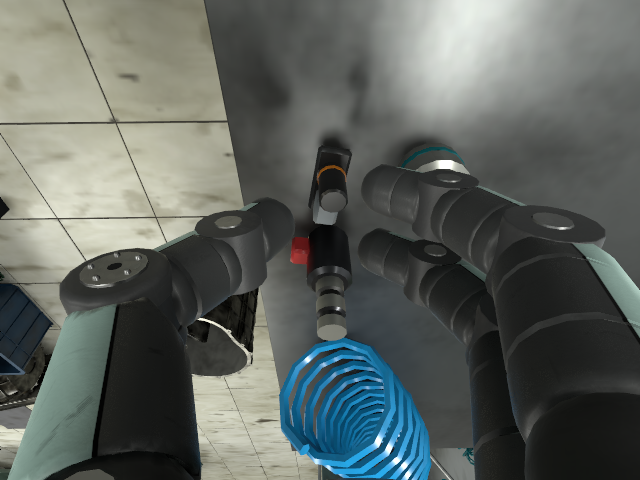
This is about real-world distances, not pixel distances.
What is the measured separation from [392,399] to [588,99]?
0.24m

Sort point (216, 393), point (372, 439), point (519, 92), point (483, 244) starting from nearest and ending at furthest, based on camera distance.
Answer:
point (483, 244)
point (519, 92)
point (372, 439)
point (216, 393)

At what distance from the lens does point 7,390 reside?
1791 millimetres

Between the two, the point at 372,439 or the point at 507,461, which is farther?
the point at 372,439

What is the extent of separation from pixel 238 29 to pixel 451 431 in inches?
23.41

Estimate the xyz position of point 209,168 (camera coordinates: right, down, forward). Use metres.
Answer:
(-0.403, -0.261, 1.241)

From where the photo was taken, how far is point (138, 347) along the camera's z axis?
70 millimetres

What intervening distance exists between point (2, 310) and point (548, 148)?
7.089 ft

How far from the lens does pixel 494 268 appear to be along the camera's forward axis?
88 mm

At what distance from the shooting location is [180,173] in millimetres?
1253

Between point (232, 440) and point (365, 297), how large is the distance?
3584mm

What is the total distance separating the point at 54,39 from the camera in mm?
955

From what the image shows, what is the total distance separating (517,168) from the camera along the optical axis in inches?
8.32

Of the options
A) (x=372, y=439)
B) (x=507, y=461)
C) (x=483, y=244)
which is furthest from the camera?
(x=372, y=439)

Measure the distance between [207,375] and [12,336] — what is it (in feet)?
3.36

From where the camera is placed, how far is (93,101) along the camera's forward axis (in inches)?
42.20

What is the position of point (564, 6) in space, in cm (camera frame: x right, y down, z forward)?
(11.1, -10.6, 15.4)

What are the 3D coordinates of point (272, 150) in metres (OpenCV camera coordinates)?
(-0.028, -0.053, 0.201)

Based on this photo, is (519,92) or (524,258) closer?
(524,258)

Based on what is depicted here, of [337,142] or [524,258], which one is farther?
[337,142]

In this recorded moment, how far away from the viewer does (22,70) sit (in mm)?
1008

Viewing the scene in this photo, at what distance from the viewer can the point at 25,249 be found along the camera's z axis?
1503 millimetres

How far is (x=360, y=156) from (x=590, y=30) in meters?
0.12
